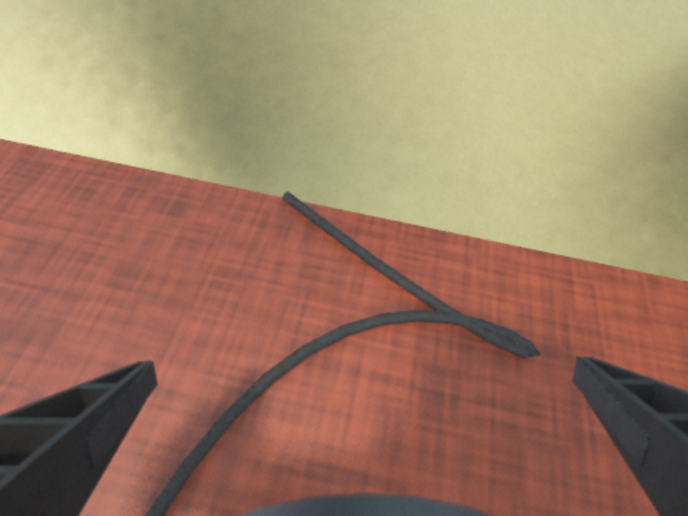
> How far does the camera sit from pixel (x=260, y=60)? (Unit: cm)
I'd estimate 157.7 cm.
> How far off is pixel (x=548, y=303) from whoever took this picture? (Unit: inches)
It's about 7.6 in away.
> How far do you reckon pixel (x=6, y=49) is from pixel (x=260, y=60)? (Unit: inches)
Straight line: 35.9 in.
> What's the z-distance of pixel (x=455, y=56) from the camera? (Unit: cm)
Approximately 167.3 cm.
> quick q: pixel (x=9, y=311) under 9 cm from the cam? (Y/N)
N.
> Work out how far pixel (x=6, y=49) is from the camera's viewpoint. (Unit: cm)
Depth: 152.3 cm.
